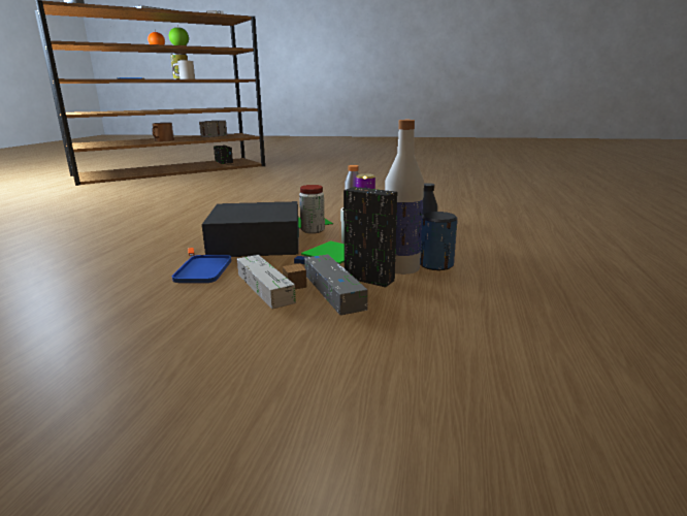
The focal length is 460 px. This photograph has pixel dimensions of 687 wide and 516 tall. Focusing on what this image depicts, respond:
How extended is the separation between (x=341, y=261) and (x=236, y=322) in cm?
32.1

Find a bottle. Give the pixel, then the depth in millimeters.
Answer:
(406, 200), 894 millimeters

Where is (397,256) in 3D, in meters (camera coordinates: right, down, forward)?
(0.110, -0.003, 0.936)

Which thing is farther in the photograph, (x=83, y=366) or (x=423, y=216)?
(x=423, y=216)

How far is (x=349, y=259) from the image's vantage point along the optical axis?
2.987 ft

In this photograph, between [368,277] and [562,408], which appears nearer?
[562,408]

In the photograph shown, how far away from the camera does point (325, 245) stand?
1115 mm

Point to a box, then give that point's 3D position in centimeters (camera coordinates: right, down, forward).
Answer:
(370, 234), at (5.1, -4.4, 86.6)

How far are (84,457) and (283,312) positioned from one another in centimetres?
37.2

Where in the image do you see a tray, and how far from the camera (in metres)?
[202,268], 0.978 metres

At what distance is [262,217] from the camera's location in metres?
1.07

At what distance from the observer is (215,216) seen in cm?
108.6

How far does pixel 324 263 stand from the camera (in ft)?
2.94

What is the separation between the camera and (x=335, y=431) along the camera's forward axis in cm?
51.1

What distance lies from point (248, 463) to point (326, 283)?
0.39m

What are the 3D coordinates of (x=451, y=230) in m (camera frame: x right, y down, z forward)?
(0.218, -0.055, 0.935)

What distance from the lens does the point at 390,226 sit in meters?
0.85

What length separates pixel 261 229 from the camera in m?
1.04

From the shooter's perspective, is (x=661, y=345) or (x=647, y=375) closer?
(x=647, y=375)

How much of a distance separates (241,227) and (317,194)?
0.24 m
